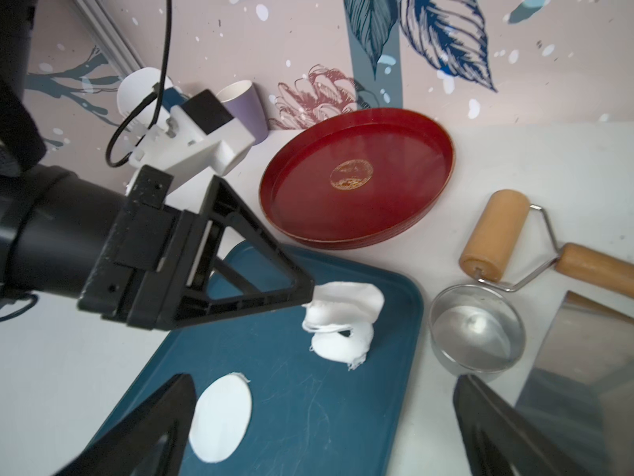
* **range to the wooden rolling pin at x=601, y=268 from gripper tips:** 10.5 inches
